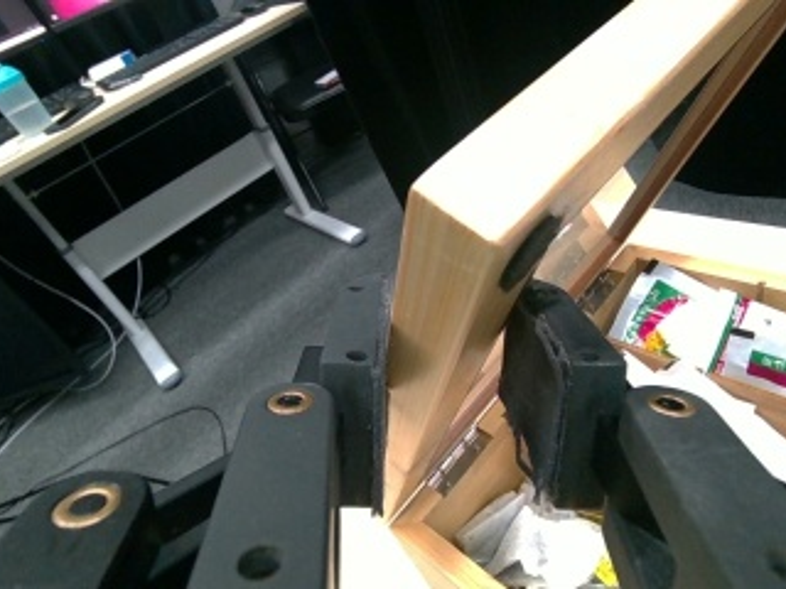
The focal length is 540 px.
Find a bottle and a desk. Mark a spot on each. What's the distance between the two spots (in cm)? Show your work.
Bottle: pixel (8, 99), depth ≈ 118.1 cm
Desk: pixel (126, 104), depth ≈ 121.8 cm
Difference in the image plane ≈ 24.6 cm
Depth difference = 121.8 - 118.1 = 3.7 cm
Total distance = sqrt(difference in the image plane^2 + depth difference^2) = sqrt(24.6^2 + 3.7^2) = 24.9 cm
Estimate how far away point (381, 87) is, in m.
1.403
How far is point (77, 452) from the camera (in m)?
1.454
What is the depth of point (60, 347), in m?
1.574
